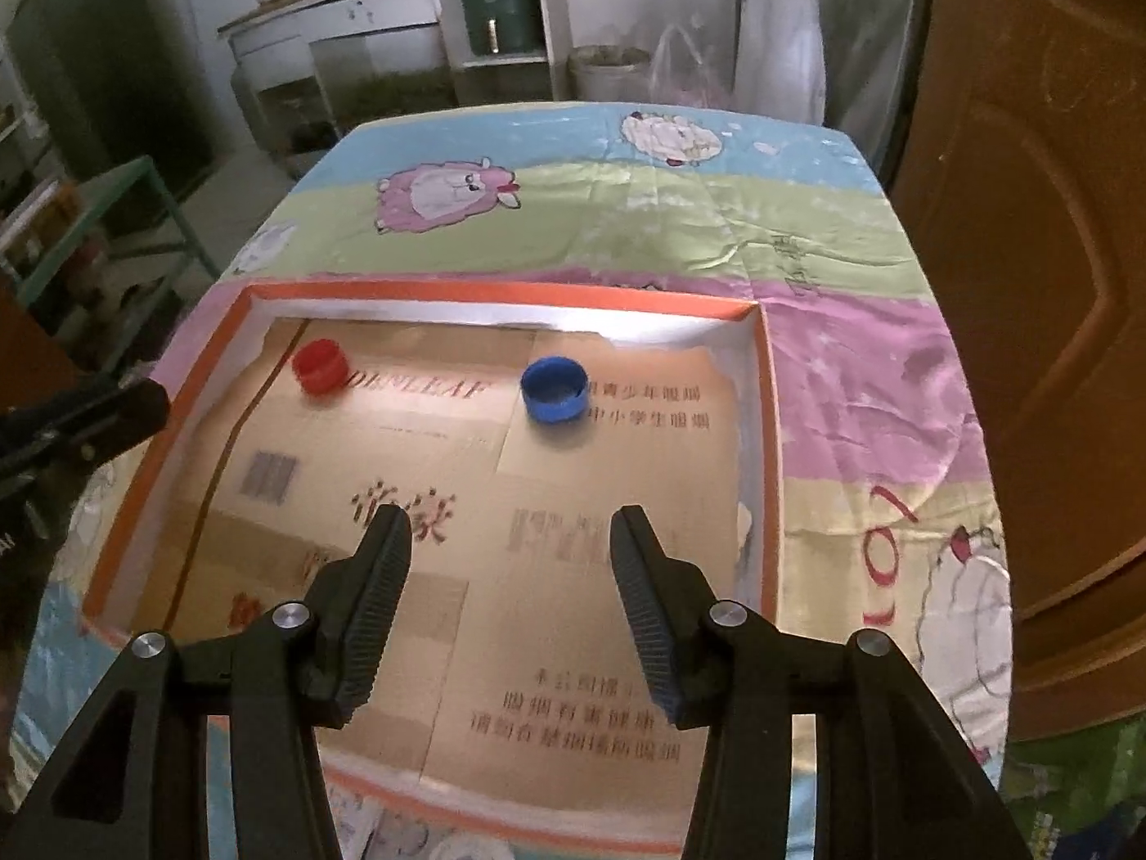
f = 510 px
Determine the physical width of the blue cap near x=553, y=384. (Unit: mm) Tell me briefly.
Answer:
Around 30 mm, I'd say.
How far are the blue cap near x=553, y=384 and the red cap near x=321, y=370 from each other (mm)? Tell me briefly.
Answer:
It comes to 124 mm.
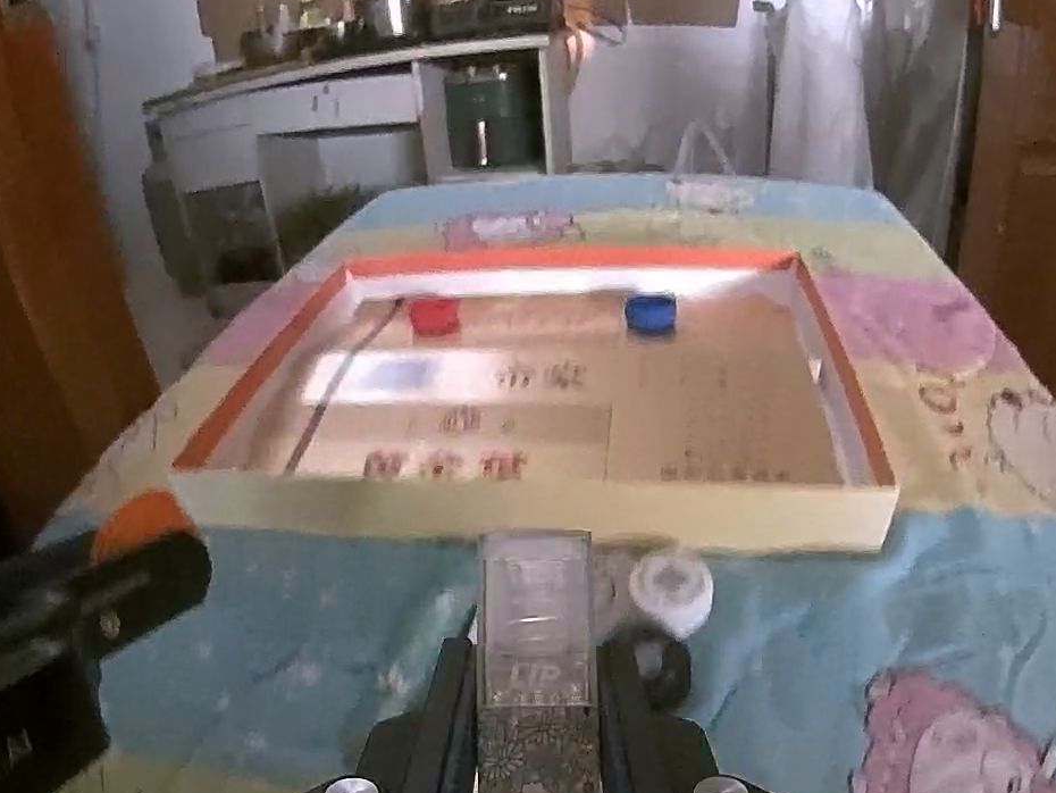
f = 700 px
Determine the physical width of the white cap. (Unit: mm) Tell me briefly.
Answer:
Around 31 mm, I'd say.
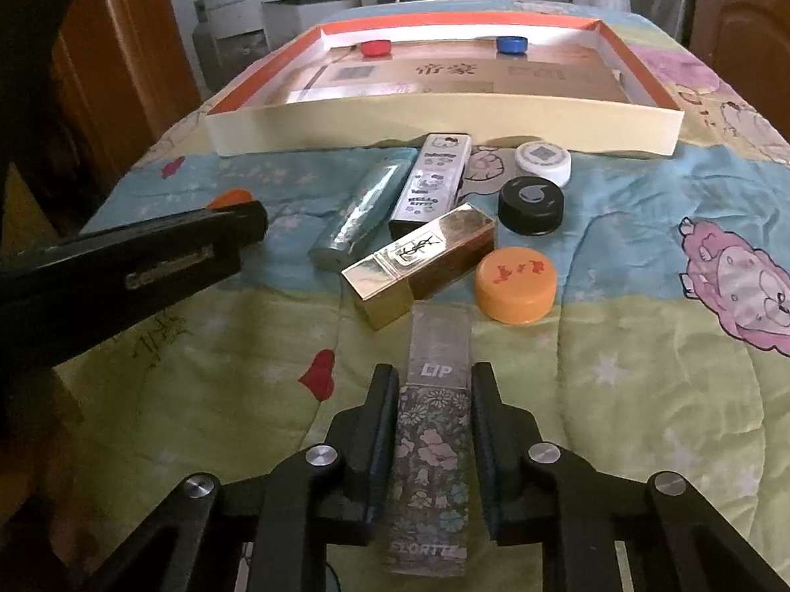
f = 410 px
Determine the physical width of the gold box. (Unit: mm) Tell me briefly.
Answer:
Around 24 mm, I'd say.
